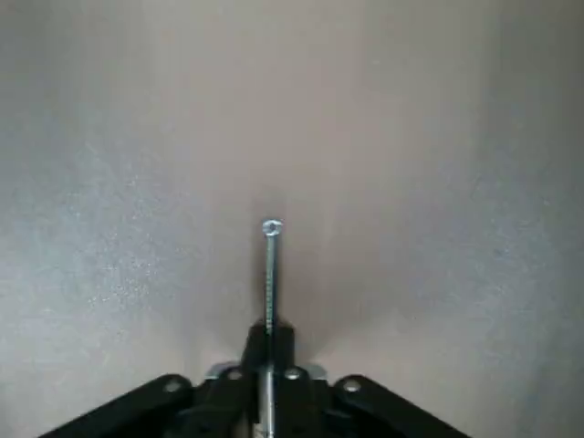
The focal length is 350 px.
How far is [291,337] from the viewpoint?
0.463ft

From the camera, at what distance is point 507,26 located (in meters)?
0.127

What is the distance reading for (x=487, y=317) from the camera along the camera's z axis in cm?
15.0

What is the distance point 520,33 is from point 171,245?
0.156m

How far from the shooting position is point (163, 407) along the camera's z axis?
9.5 centimetres

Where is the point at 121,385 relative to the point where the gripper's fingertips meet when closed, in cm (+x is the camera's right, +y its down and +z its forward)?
(-6.9, 2.0, 0.4)

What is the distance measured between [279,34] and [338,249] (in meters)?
0.085

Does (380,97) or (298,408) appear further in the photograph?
(380,97)

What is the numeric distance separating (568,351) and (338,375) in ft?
0.327

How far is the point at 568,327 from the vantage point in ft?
0.492

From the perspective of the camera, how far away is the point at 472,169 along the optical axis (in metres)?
0.138

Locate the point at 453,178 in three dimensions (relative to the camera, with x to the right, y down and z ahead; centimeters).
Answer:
(6.3, -1.7, 13.8)

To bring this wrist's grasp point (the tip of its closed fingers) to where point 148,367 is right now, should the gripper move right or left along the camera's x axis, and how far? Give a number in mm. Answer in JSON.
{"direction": "left", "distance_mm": 56}

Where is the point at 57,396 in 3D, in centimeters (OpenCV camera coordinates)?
(-10.8, 8.1, 16.1)

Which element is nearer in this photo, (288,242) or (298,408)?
(298,408)

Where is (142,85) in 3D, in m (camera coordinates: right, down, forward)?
(-0.057, -0.052, 0.134)

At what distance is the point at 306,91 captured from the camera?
0.437 ft

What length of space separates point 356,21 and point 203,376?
0.159 metres

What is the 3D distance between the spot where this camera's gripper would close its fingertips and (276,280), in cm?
3.1

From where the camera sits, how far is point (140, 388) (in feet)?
0.335

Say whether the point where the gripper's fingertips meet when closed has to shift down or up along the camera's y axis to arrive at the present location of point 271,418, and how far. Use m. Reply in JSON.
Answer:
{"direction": "down", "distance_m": 0.028}

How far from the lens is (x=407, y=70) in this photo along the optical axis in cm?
13.1

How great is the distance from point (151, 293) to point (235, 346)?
43 millimetres

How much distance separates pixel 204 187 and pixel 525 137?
126mm

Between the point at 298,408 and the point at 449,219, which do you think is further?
the point at 449,219
